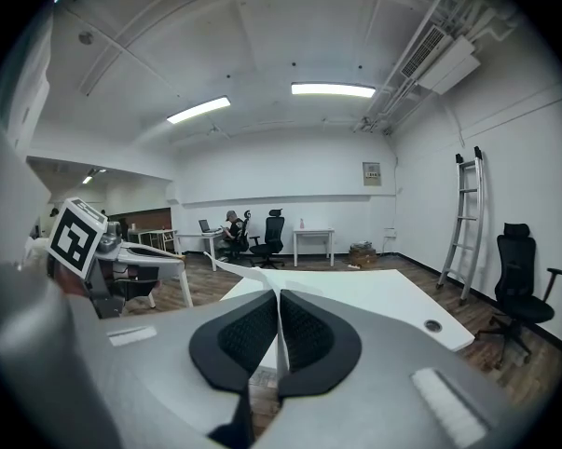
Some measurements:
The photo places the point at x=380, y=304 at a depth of 0.4 metres.
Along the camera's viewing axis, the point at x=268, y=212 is 3.0 metres out.
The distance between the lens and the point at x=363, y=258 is 2.5 metres.
